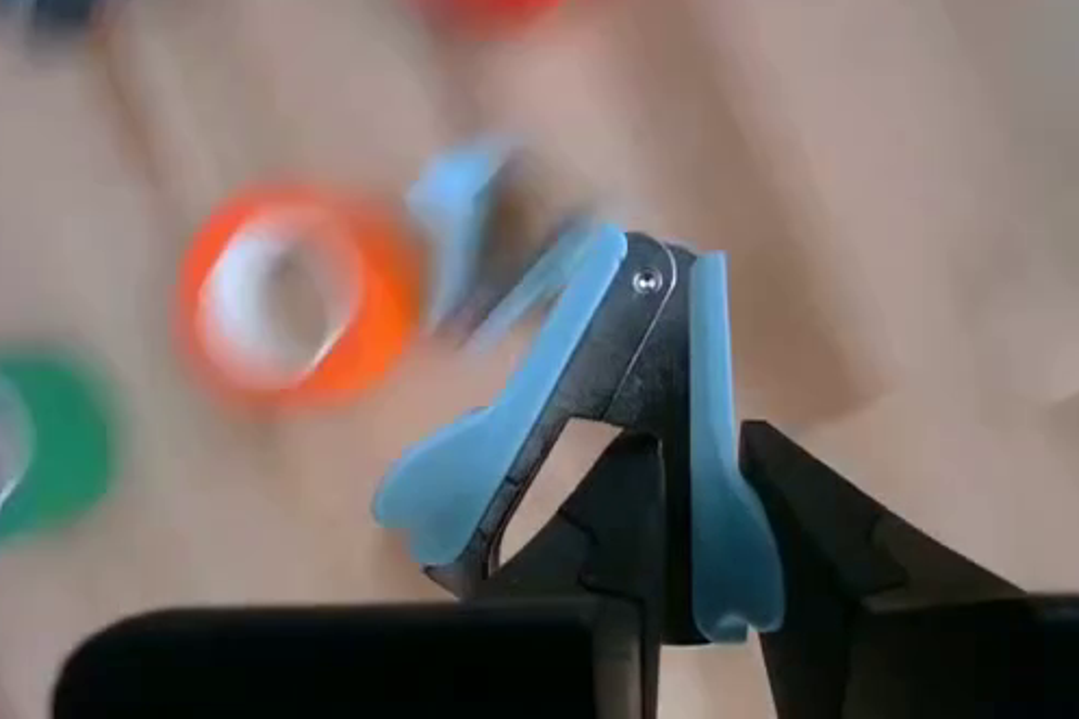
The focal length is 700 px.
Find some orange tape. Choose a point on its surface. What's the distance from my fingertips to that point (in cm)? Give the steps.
Where the fingertips would meet: at (708, 448), depth ≈ 10.9 cm
Orange tape: at (283, 220), depth ≈ 19.6 cm
Ahead = object depth - fingertip depth = 19.6 - 10.9 = 8.7 cm
Right of the fingertips ≈ -11.1 cm
Down from the fingertips ≈ -4.9 cm
Total distance = √(ahead² + right² + down²) = √(8.7² + (-11.1)² + (-4.9)²) = 14.9 cm
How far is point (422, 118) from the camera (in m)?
0.216
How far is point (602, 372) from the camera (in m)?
0.102
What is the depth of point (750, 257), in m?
0.207
